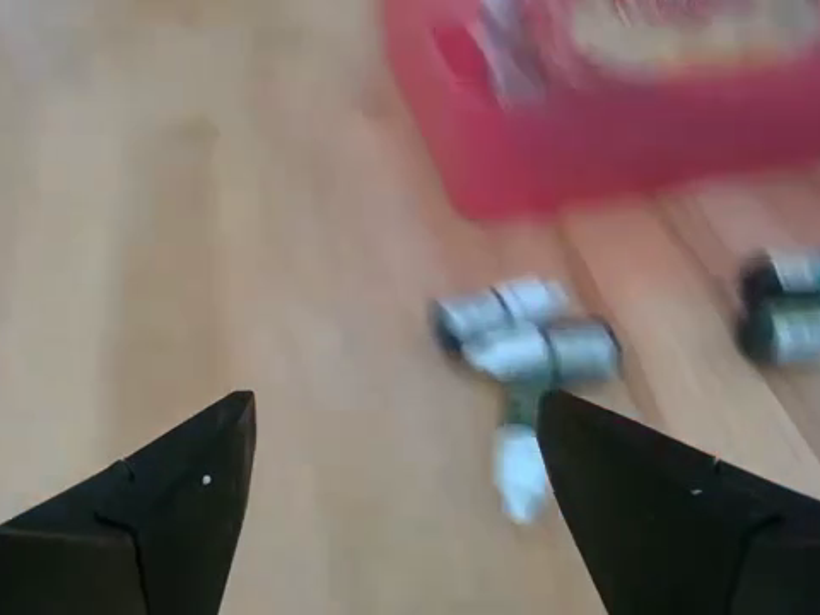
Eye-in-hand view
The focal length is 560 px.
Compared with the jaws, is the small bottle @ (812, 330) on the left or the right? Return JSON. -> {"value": "right"}
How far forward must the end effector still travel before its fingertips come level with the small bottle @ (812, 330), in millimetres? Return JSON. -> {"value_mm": 79}
